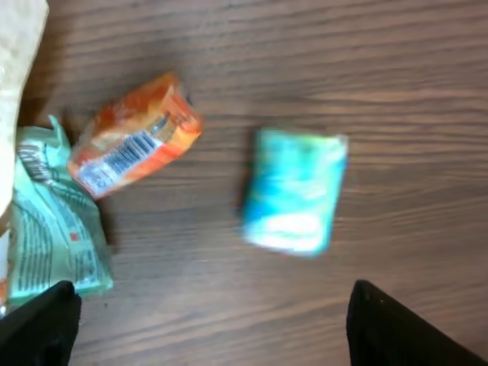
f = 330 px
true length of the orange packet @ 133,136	7.1 cm
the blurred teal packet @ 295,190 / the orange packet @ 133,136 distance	10.9 cm
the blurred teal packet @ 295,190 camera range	21.1 cm
